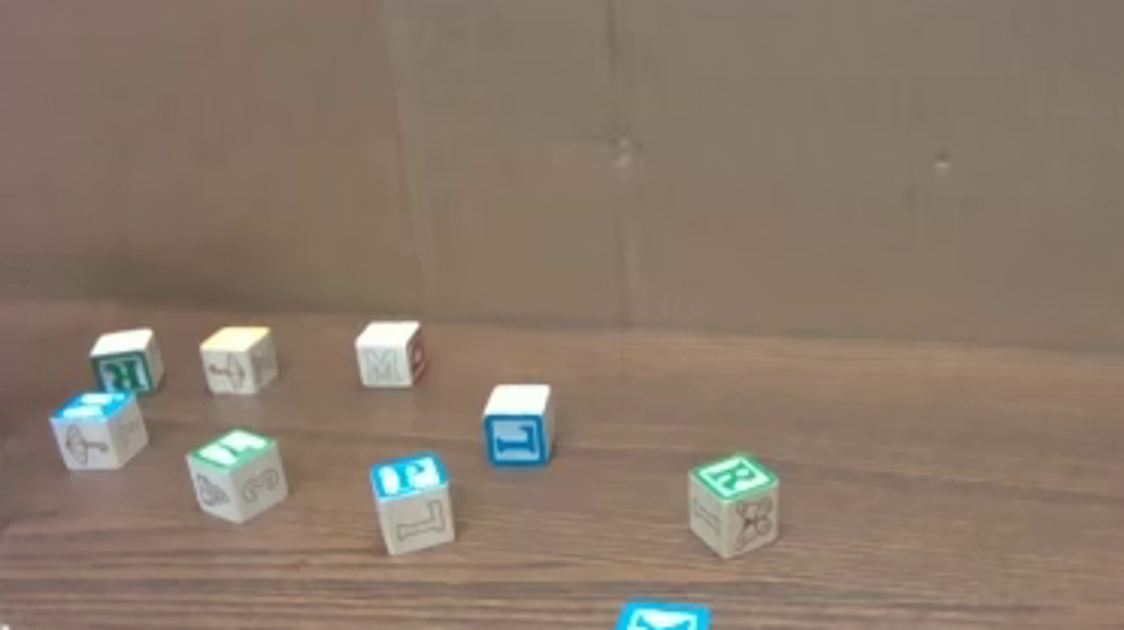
If I flick the green-faced cube at (240, 483) sideways toward whichever left-or-right border of the image is closest, does it go right or left?
left

Suppose two copies of the green-faced cube at (240, 483) slid sideways at the same speed in opposite directions. Which way, left or right, is the one that exits the photo last going?
right

